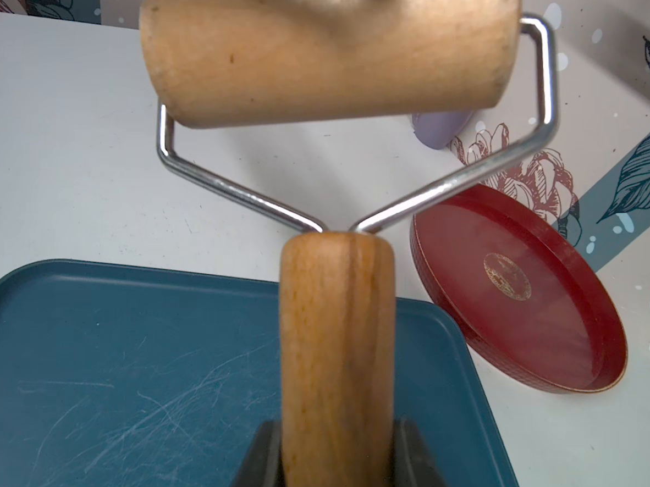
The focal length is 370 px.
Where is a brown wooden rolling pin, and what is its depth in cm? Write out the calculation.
Position in the image: (280, 42)
Edge pixels: (146, 64), (519, 16)
Span in pixels = sqrt((519 - 146)^2 + (64 - 16)^2) = 376 px
True span ≈ 9.1 cm
Distance from the camera = focal length * true span / span in pixels = 370 * 9.1 / 376 = 9.0 cm
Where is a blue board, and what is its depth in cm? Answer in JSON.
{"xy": [101, 399], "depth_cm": 22.9}
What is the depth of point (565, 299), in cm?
50.3
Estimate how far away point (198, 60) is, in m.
0.094
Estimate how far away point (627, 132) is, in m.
0.498
